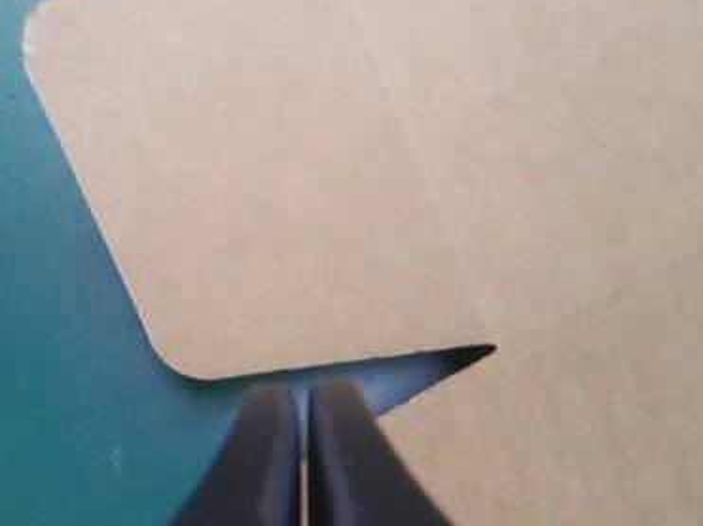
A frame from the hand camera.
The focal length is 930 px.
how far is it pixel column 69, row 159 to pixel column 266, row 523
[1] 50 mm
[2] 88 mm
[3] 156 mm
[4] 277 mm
4
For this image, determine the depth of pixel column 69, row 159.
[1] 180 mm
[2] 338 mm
2
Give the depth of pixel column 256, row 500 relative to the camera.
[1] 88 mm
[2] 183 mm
1
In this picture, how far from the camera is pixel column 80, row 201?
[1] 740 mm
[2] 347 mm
2
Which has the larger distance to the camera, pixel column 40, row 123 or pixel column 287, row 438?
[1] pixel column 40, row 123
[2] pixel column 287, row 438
1
